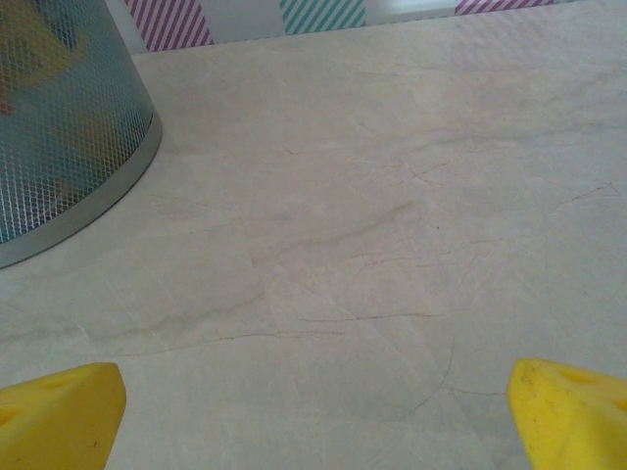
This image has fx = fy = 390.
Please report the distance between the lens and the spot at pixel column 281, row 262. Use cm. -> roughly 20.4 cm
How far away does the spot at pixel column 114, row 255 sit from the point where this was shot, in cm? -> roughly 23.1 cm
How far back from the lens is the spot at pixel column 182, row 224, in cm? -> roughly 23.7 cm
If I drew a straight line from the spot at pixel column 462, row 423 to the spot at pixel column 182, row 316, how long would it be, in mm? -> roughly 134 mm
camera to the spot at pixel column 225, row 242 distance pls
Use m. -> roughly 0.221 m
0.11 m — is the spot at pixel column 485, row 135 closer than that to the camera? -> no
